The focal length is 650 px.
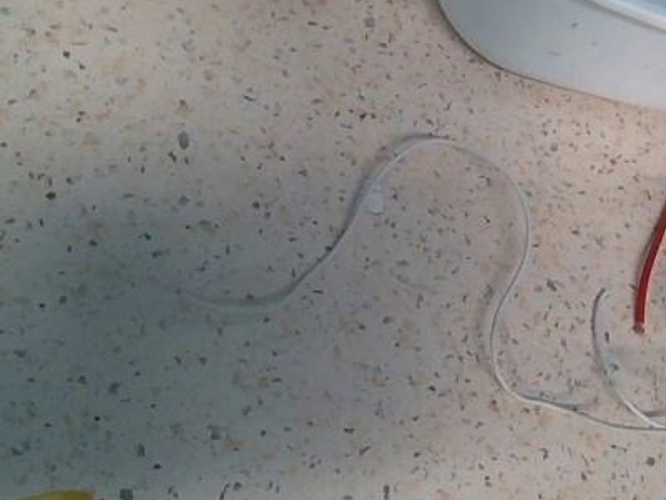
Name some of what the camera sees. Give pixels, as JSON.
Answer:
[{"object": "white cables", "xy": [510, 289]}]

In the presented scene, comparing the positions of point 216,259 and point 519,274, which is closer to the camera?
point 216,259

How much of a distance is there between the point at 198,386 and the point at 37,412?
4.1 cm

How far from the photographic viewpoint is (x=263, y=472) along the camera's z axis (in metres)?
0.184

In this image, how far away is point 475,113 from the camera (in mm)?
246

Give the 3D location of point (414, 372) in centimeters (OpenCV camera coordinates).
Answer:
(2.6, 4.0, 20.6)

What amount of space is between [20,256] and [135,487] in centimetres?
7.0

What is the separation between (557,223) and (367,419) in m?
0.107

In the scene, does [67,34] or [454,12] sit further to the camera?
[454,12]

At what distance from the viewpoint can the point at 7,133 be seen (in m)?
0.195

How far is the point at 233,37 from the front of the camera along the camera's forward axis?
226 millimetres

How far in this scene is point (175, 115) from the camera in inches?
8.32

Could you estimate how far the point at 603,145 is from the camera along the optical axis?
0.260 m

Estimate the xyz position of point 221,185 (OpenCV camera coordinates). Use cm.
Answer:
(-3.4, -2.0, 20.8)

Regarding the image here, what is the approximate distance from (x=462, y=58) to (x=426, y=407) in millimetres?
135

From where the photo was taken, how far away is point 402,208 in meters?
0.224

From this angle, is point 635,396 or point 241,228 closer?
point 241,228

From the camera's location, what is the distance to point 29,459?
17.0 cm
